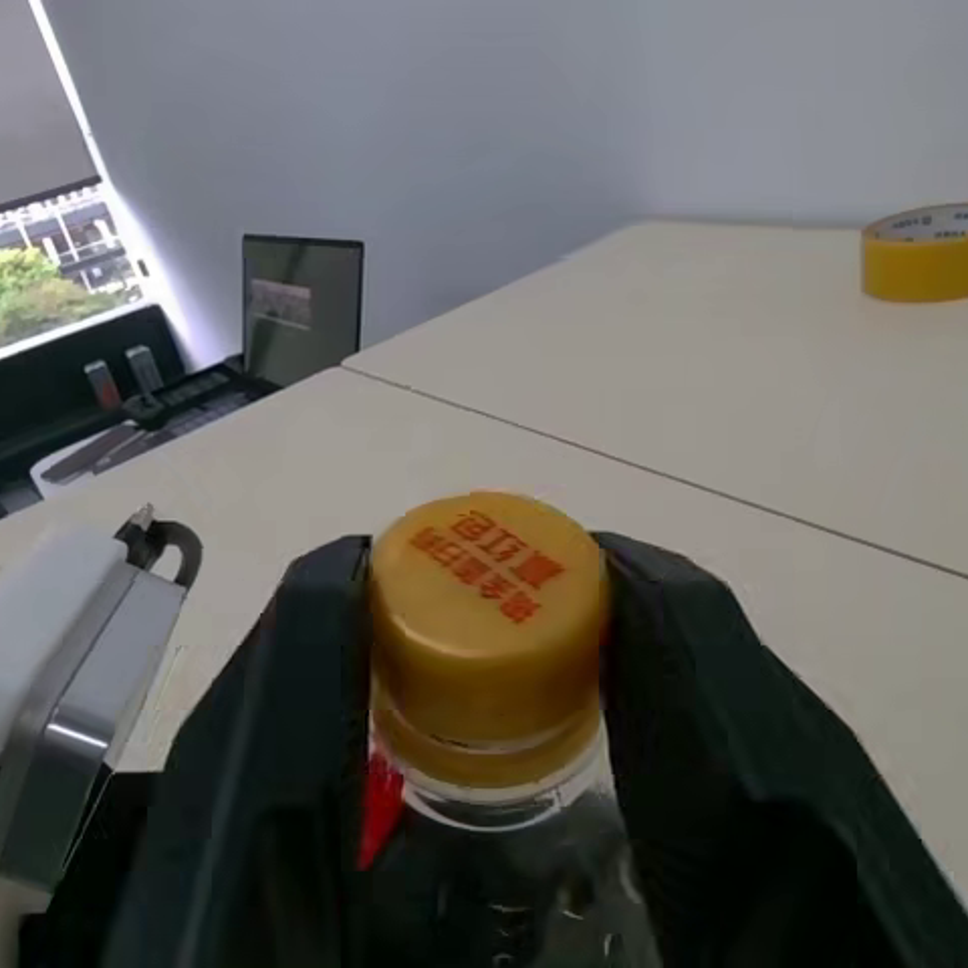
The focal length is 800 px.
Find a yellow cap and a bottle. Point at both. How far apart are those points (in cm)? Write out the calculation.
Yellow cap: at (489, 583), depth ≈ 8.6 cm
Bottle: at (501, 755), depth ≈ 8.6 cm
Gap across the image ≈ 1.9 cm
Depth gap = 8.6 − 8.6 = 0.0 cm
Distance = √(gap across the image² + depth gap²) = √(1.9² + 0.0²) = 1.9 cm
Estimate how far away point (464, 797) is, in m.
0.091
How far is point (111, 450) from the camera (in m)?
0.956
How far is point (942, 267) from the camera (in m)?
0.494
